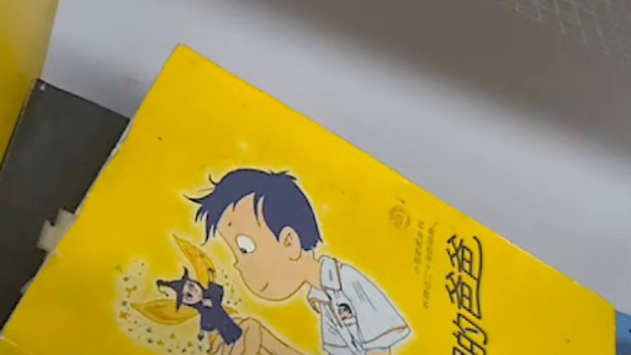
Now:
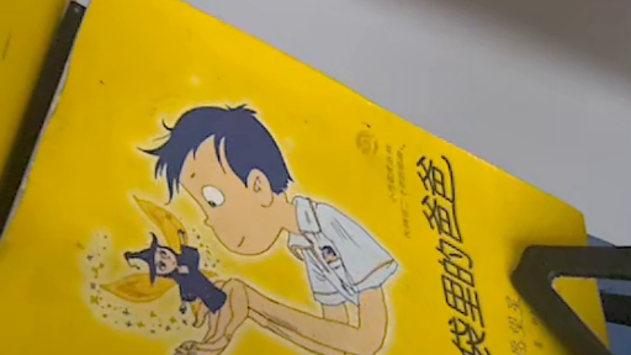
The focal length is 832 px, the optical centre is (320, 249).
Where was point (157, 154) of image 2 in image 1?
moved
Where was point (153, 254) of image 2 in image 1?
moved
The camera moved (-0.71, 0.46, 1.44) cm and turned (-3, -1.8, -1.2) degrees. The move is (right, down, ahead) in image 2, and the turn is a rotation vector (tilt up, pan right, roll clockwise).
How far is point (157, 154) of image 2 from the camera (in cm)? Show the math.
In image 1: it moved, so can't triangulate
Depth by eye ≈ 25.4 cm
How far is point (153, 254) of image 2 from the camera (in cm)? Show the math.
In image 1: it moved, so can't triangulate
Depth by eye ≈ 23.7 cm
